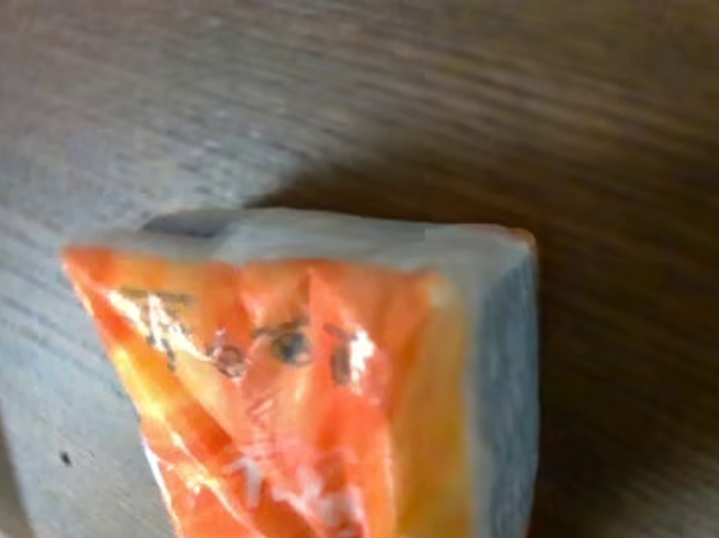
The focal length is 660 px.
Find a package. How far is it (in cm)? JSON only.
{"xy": [319, 335], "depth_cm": 6.7}
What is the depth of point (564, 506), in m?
0.087
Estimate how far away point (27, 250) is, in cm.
12.6
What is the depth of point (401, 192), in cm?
8.1
